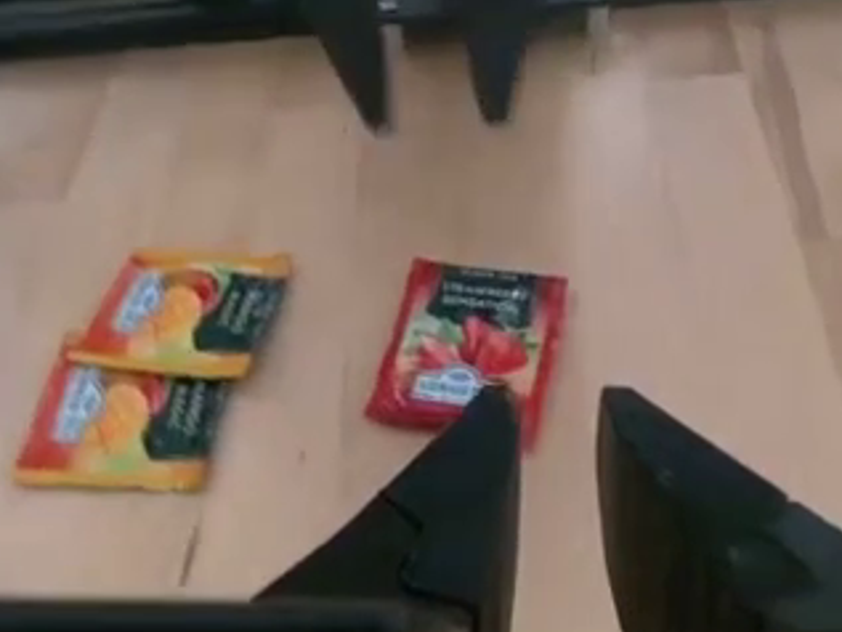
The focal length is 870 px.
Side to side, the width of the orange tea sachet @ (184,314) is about 3.0 inches.
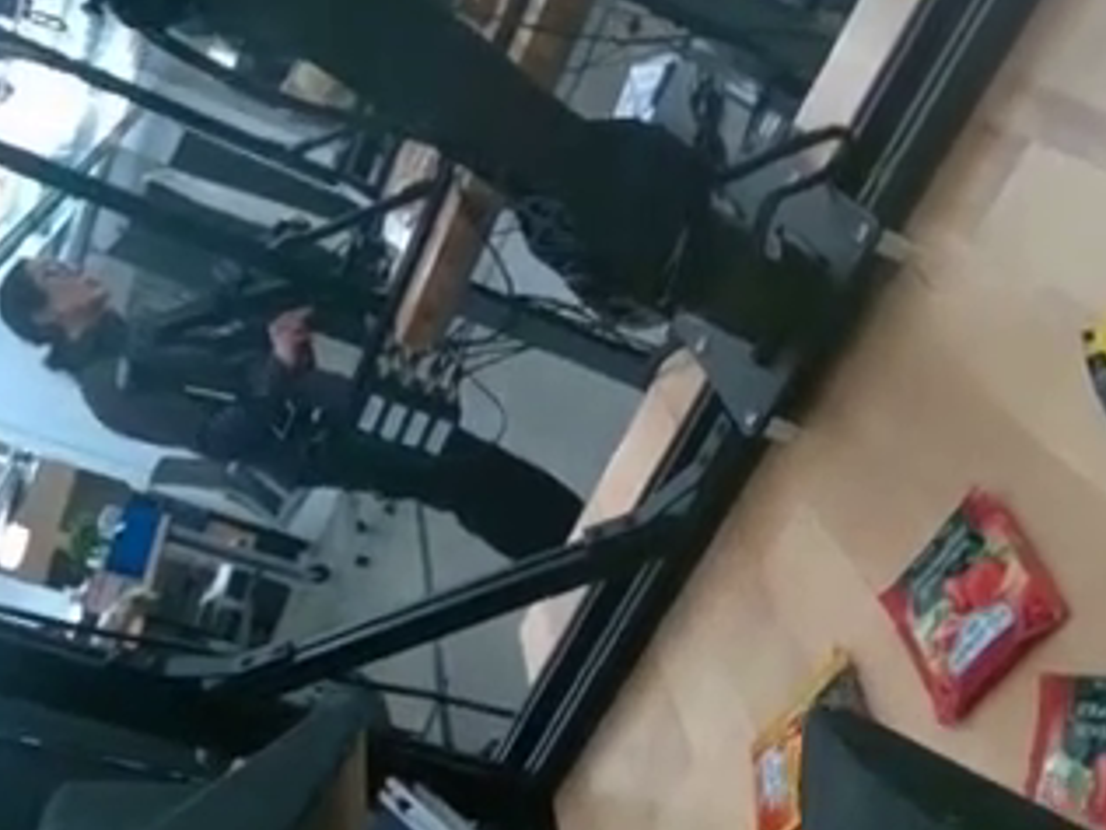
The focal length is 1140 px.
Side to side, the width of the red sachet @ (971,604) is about 2.5 inches.
